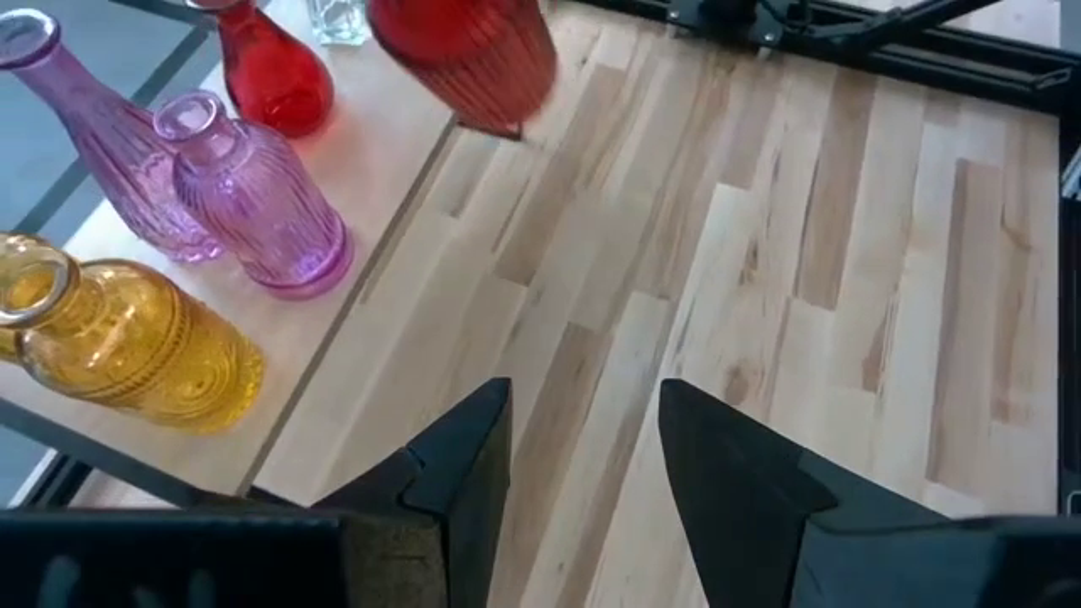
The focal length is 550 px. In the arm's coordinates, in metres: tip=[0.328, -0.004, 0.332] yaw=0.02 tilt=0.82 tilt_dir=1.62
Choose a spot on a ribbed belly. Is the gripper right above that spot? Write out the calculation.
Ribbed belly: pixel (465, 59)
Spot straight below the gripper: (571, 540)
Gap right in the picture: about -0.040 m
Gap up in the picture: about 0.141 m
Picture right, in the arm's axes = (cos(yaw), sin(yaw)) = (cos(0.02), sin(0.02)) = (1.000, 0.020)
Picture up, in the arm's axes = (-sin(yaw), cos(yaw)) = (-0.020, 1.000)
Move = gap right * picture right + gap up * picture up = -0.040 * (1.000, 0.020) + 0.141 * (-0.020, 1.000) = (-0.043, 0.140) m
New position = tip + move = (0.328, -0.004) + (-0.043, 0.140) = (0.285, 0.136) m
Length of the move = sqrt((-0.043)^2 + 0.140^2) = 0.146 m
Lined up (within 0.02 m)? 0.146 >= 0.02, so no
